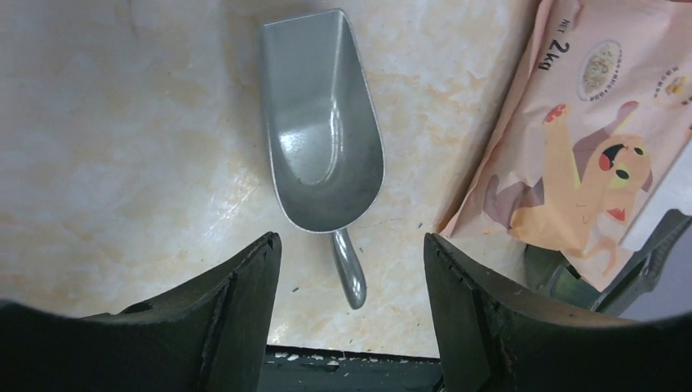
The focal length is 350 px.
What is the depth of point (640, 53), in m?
0.31
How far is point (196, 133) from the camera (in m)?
0.21
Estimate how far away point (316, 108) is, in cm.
23.3
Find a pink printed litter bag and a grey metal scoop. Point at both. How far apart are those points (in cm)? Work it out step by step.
Pink printed litter bag: at (589, 136), depth ≈ 32.3 cm
Grey metal scoop: at (325, 142), depth ≈ 25.6 cm
Offset across the image ≈ 24.0 cm
Depth offset = 32.3 − 25.6 = 6.7 cm
Distance = √(offset across the image² + depth offset²) = √(24.0² + 6.7²) = 24.9 cm
